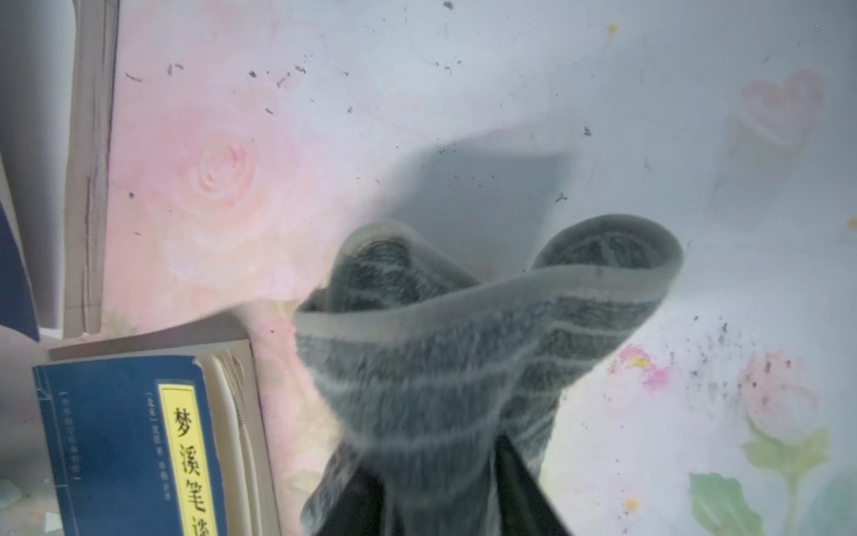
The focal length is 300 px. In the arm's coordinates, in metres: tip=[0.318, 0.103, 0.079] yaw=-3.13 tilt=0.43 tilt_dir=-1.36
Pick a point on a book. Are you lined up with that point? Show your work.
Book: pixel (124, 440)
Spot straight below the gripper: (440, 368)
Gap right in the image: about -0.168 m
Gap up in the image: about -0.035 m
Image right, in the arm's axes = (cos(yaw), sin(yaw)) = (cos(-3.13), sin(-3.13)) = (-1.000, -0.012)
Image up, in the arm's axes = (-sin(yaw), cos(yaw)) = (0.012, -1.000)
Move = gap right * image right + gap up * image up = -0.168 * (-1.000, -0.012) + (-0.035) * (0.012, -1.000) = (0.168, 0.037) m
New position = tip + move = (0.318, 0.103) + (0.168, 0.037) = (0.486, 0.140) m
Distance to move = sqrt(0.168^2 + 0.037^2) = 0.172 m
Lined up (within 0.02 m)? 0.172 >= 0.02, so no
